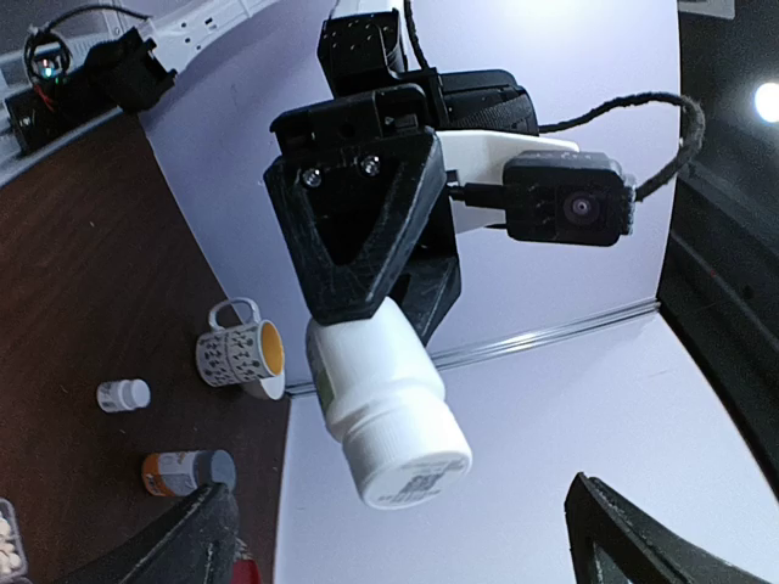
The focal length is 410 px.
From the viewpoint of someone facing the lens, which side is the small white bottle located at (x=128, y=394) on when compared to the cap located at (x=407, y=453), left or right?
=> right
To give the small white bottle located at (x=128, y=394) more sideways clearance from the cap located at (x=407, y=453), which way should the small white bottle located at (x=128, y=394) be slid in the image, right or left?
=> left
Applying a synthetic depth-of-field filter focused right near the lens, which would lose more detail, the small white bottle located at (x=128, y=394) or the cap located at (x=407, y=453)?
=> the small white bottle
